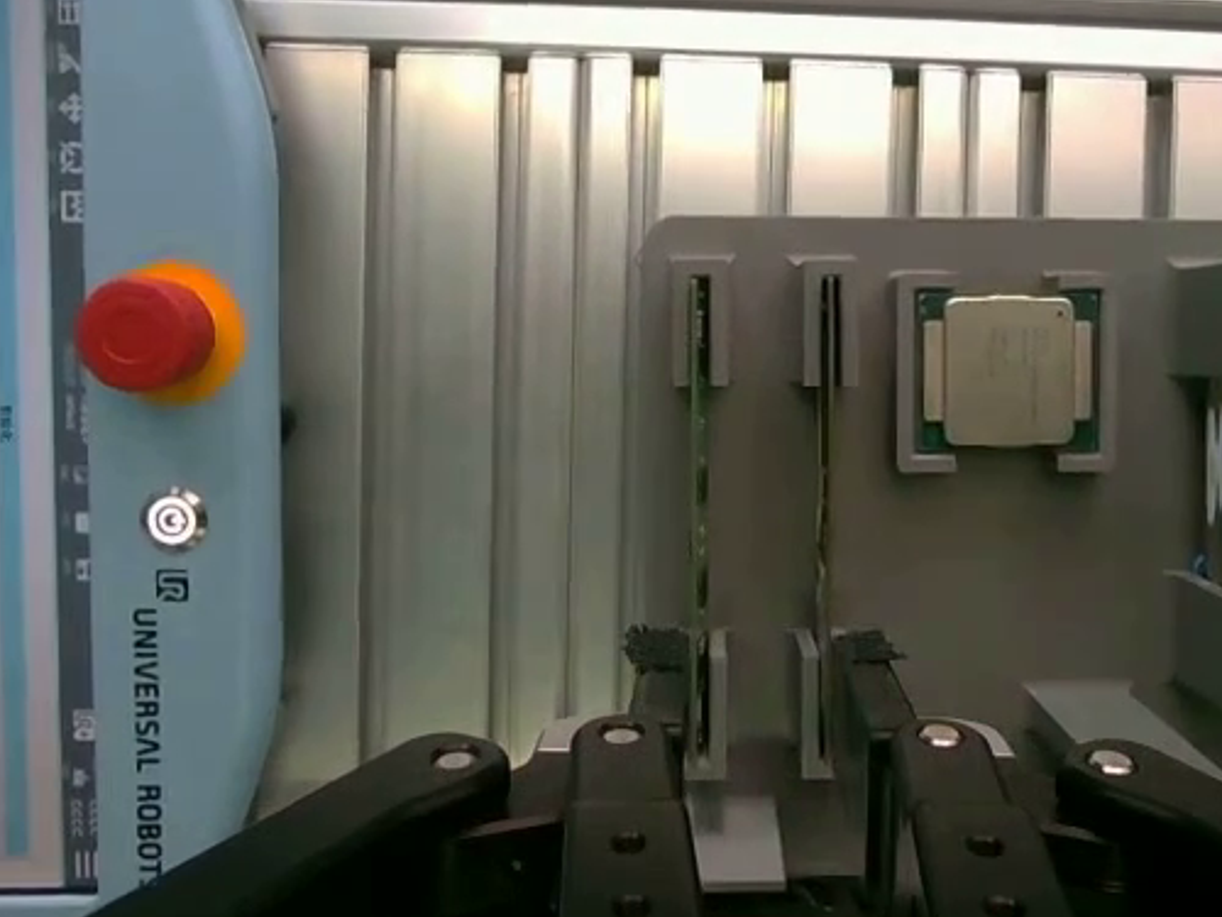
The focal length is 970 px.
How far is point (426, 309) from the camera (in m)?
0.292
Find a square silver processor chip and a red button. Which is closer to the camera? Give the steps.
Square silver processor chip: at (1008, 385), depth ≈ 27.6 cm
Red button: at (145, 328), depth ≈ 23.2 cm
Compare the depths: 23.2 < 27.6
Closer: red button
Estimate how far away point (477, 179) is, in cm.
29.2
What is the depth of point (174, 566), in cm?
25.5
